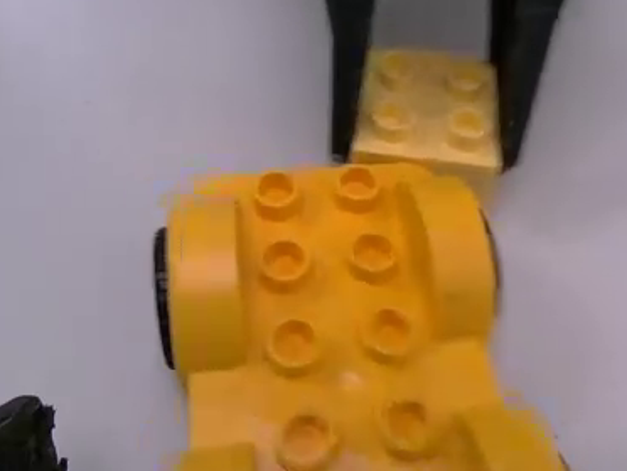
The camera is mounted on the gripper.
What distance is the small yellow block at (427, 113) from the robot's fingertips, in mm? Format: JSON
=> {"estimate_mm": 76}
